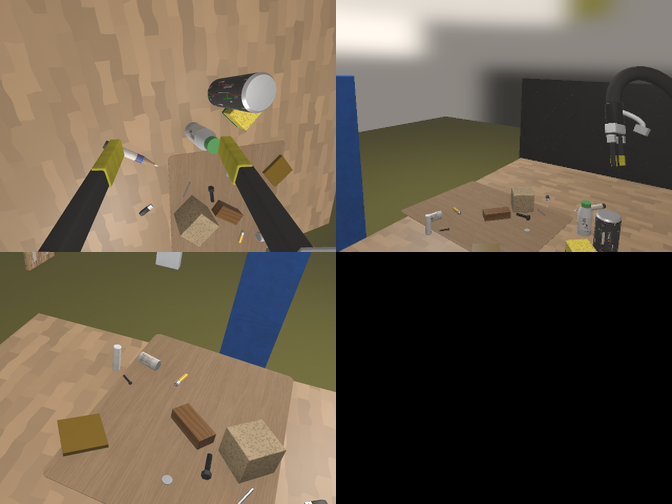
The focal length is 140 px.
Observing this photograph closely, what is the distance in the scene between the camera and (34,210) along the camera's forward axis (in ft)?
1.03

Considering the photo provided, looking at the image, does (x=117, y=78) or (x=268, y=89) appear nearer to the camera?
(x=268, y=89)

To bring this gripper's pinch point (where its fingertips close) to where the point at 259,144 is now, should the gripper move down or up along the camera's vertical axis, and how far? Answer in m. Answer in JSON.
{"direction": "down", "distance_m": 0.037}

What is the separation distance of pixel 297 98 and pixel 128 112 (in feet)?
1.53

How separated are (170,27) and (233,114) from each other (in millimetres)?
232

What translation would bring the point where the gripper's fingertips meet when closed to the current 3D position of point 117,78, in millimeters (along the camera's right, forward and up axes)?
(-106, 168, 115)

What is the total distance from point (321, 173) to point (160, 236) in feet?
1.96

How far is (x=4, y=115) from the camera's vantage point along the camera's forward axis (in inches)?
10.22

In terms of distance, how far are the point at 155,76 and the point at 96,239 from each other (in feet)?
1.46

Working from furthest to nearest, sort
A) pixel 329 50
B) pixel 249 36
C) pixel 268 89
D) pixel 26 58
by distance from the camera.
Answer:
1. pixel 329 50
2. pixel 249 36
3. pixel 26 58
4. pixel 268 89

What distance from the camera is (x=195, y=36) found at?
29.7 centimetres

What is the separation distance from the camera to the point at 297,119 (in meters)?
0.41

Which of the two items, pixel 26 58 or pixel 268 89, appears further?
pixel 26 58

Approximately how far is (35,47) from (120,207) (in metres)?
0.38

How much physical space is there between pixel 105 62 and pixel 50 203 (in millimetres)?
340

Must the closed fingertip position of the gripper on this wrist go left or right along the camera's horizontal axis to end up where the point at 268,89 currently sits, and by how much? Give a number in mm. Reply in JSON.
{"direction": "right", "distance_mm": 160}

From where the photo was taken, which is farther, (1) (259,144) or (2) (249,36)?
(1) (259,144)

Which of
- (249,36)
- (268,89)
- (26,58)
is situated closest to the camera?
(268,89)

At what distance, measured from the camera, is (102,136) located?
30.5cm

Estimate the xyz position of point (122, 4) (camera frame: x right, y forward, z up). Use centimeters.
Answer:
(-8.5, 25.7, 22.6)

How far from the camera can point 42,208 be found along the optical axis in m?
0.32

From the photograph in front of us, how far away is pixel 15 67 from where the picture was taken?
0.25 m

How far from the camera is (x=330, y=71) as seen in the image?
39.6 cm

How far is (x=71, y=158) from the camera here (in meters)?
0.30

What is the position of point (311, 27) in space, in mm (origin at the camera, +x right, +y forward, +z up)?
(364, 350, 250)

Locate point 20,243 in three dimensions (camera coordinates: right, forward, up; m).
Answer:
(-0.345, 0.324, -0.276)

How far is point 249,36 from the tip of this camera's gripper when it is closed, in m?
0.36
